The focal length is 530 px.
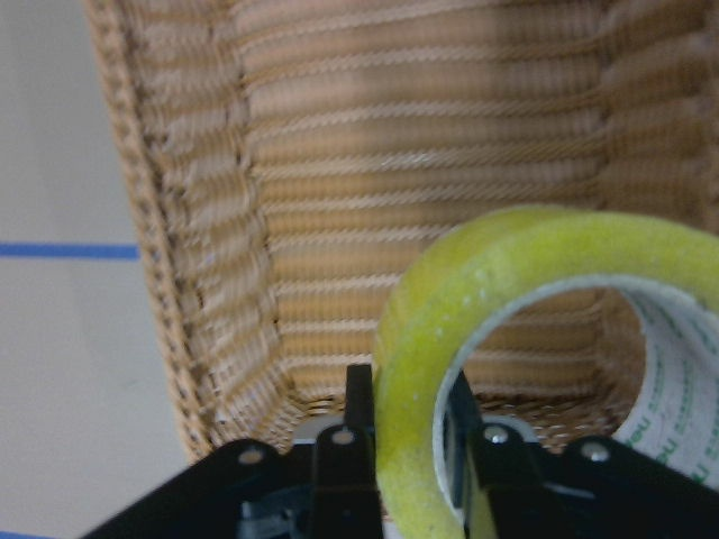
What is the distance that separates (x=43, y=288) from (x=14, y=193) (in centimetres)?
6.2

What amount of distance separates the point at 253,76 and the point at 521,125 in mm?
138

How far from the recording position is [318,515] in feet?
0.264

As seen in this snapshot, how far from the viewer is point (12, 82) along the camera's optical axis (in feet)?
0.975

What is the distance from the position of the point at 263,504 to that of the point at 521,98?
21.8cm

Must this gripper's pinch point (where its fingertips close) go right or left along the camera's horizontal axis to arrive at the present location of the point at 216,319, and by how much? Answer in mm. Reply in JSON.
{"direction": "left", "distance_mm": 87}

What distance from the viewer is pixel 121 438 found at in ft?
1.180

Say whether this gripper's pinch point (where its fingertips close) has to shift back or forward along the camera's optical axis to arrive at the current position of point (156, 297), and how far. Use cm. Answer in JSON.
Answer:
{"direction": "forward", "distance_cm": 7.8}

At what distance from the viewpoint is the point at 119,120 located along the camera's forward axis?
217mm

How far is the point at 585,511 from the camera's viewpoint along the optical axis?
3.92 inches

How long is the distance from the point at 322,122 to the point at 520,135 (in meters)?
0.099

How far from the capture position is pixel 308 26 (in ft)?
0.853

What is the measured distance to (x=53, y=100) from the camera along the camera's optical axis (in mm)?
296

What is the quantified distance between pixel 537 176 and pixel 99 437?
331 mm

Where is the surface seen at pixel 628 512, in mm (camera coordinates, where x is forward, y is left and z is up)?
(93, -46, -44)

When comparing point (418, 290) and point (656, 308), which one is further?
point (656, 308)

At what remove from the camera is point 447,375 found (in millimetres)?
121

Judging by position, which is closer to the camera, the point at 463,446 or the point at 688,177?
the point at 463,446

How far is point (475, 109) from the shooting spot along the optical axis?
0.842 ft

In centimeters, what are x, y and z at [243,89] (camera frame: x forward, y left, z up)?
(27.3, 6.5, 9.3)

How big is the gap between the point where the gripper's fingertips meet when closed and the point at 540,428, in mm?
134

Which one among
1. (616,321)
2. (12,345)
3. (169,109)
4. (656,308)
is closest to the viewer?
(656,308)

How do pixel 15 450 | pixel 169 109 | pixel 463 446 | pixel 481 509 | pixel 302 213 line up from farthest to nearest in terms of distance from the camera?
1. pixel 15 450
2. pixel 302 213
3. pixel 169 109
4. pixel 463 446
5. pixel 481 509

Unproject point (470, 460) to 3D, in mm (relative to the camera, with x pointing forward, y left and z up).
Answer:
(109, -21, -40)

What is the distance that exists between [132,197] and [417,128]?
13.7cm

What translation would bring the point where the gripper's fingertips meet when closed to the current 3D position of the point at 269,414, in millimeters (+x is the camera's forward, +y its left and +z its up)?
(133, 67, -43)

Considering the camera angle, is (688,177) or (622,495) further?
(688,177)
